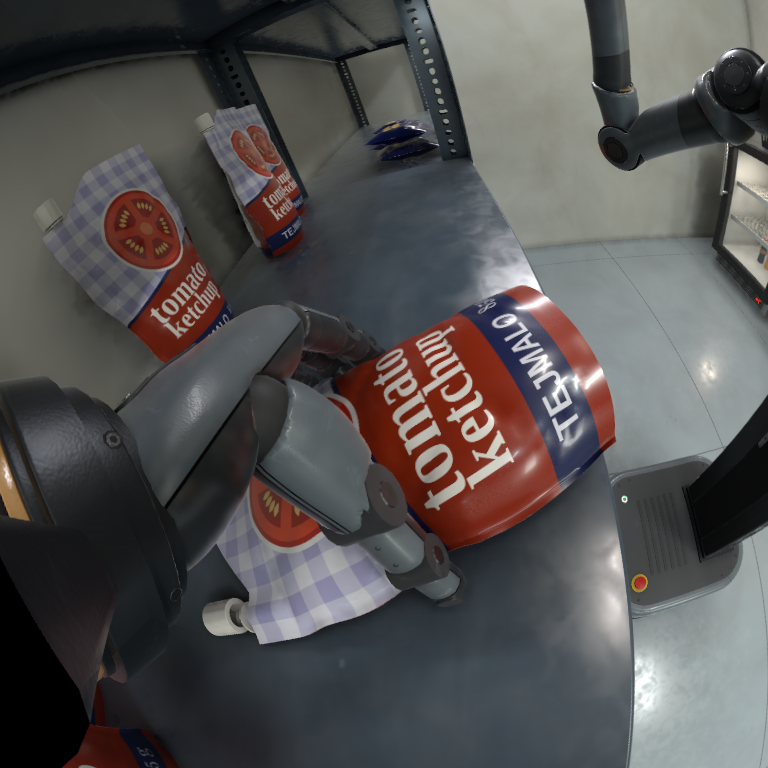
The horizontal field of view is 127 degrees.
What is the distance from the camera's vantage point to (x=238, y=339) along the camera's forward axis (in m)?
0.09

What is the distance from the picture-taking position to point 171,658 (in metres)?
0.14

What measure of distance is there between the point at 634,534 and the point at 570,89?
205.0 cm

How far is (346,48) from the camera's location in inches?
38.21

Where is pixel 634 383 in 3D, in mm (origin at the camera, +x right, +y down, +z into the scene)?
(1056, -2, 1193)

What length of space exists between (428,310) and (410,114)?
170.2 centimetres

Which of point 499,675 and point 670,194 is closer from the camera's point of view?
point 499,675

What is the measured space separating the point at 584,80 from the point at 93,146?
83.89 inches

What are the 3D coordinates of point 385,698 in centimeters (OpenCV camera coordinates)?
(0.1, 14.0, 10.8)

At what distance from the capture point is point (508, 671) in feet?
0.34

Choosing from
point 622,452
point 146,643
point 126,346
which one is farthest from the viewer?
point 622,452

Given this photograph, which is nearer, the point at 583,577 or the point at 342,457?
the point at 342,457

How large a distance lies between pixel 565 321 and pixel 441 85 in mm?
576

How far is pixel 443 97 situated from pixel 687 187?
226.6 centimetres

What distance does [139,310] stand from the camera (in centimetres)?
23.7

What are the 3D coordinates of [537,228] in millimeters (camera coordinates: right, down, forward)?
(968, -981, 1881)

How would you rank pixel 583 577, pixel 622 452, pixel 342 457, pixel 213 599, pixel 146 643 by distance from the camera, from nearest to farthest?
pixel 146 643 → pixel 342 457 → pixel 583 577 → pixel 213 599 → pixel 622 452

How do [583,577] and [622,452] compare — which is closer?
[583,577]

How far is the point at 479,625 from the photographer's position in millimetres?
121

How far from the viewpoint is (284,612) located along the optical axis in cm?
13.9

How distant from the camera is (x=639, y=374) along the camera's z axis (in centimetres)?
120.8

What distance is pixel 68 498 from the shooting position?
31 mm

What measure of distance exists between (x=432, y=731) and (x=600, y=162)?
2.35m
